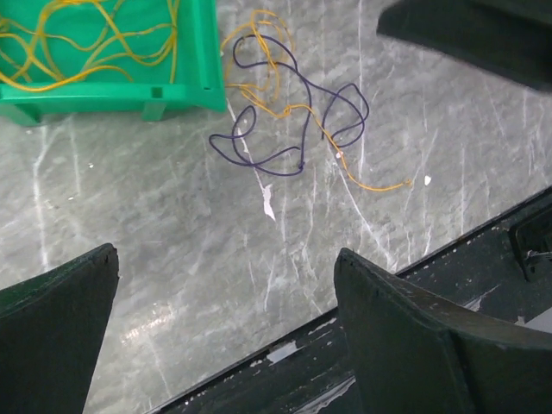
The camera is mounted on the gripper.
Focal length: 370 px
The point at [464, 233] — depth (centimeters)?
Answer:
The range from the camera to the point at [464, 233] is 42.1 cm.
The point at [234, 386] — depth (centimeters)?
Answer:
The range from the camera to the point at [234, 386] is 32.6 cm.
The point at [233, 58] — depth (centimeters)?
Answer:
The range from the camera to the point at [233, 58] is 32.0 cm.
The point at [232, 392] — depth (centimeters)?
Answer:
The range from the camera to the point at [232, 392] is 32.6 cm.
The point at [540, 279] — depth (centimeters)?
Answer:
The range from the camera to the point at [540, 279] is 45.5 cm.
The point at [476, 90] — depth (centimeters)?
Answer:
The range from the camera to the point at [476, 90] is 42.3 cm.
